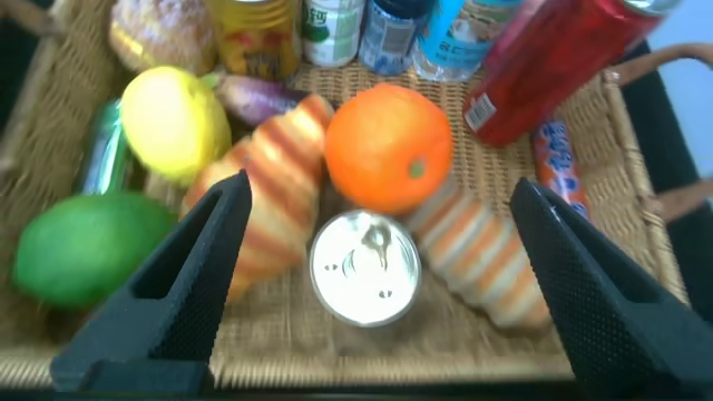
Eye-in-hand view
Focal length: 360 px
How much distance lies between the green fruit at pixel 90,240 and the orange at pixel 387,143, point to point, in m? approximately 0.161 m
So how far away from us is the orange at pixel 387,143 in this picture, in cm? approximately 18.7 cm
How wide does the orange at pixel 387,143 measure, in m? approximately 0.073 m
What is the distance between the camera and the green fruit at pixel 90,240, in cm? approximately 18.6 cm
